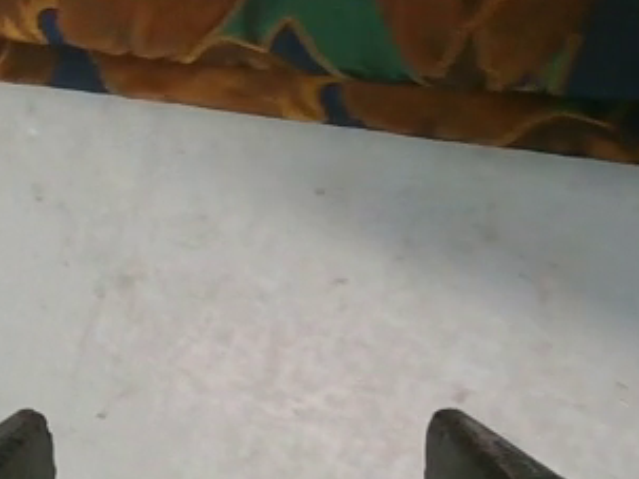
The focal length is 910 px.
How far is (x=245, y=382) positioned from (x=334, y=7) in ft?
0.286

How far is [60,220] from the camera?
0.721ft

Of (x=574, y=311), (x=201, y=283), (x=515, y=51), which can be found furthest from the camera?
(x=201, y=283)

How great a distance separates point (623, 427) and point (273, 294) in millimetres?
78

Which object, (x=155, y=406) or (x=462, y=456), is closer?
(x=462, y=456)

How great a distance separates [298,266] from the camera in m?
0.202

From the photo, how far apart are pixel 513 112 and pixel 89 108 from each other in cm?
9.7

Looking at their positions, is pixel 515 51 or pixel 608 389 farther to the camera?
pixel 608 389

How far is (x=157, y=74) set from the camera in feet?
0.648

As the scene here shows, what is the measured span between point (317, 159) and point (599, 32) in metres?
0.062

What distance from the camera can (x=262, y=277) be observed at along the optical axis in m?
0.205

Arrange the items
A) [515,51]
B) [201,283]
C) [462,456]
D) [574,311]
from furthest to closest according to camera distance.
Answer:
1. [201,283]
2. [574,311]
3. [515,51]
4. [462,456]

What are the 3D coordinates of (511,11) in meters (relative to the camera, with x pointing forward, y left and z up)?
(0.164, -0.033, 0.039)

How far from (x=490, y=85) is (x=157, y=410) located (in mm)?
111

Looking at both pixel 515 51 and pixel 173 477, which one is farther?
pixel 173 477

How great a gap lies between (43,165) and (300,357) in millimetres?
78

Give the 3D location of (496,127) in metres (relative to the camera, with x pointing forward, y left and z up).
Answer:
(0.178, -0.033, 0.021)

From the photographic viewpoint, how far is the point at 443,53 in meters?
0.169

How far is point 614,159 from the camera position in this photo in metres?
0.174

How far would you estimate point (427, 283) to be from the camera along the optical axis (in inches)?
7.63

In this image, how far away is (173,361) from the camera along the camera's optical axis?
0.709 feet

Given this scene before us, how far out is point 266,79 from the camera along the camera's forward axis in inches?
7.41

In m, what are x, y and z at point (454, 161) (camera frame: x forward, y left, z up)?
(0.188, -0.027, 0.015)
